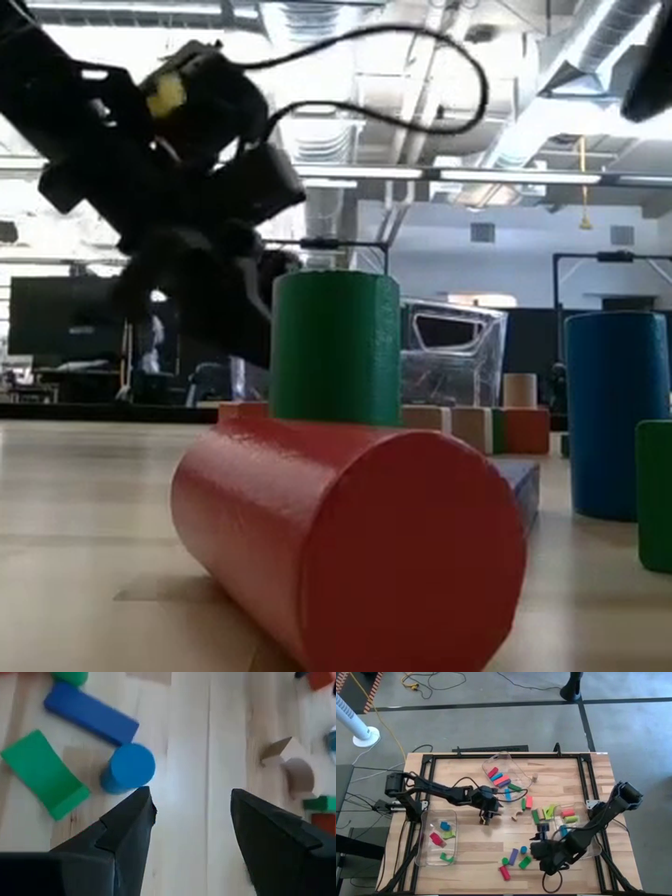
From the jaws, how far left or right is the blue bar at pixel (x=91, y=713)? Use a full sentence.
Seen from the wrist camera, the blue bar at pixel (x=91, y=713) is offset from the fingertips by 7.4 centimetres to the left.
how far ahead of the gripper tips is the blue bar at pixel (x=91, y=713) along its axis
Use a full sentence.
Along the gripper's pointing direction, the blue bar at pixel (x=91, y=713) lies ahead of the fingertips by 11.3 centimetres.
